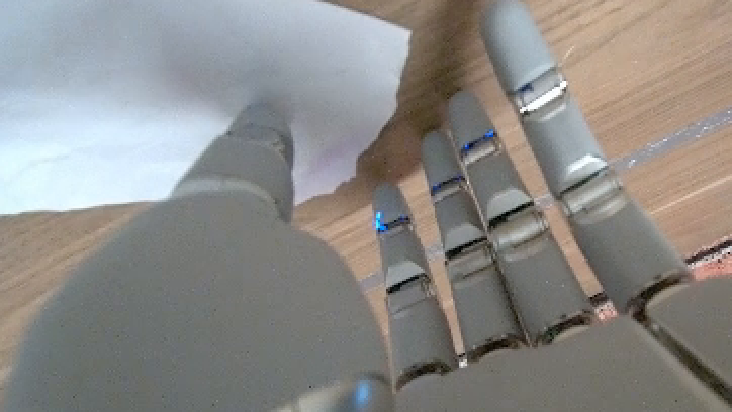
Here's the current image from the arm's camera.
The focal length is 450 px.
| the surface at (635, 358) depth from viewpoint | 5.7 centimeters. |
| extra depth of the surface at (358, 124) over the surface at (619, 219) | 7.1 centimeters. |
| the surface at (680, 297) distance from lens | 6.4 centimeters. |
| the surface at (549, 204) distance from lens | 25.3 centimeters. |
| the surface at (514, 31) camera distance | 11.3 centimeters. |
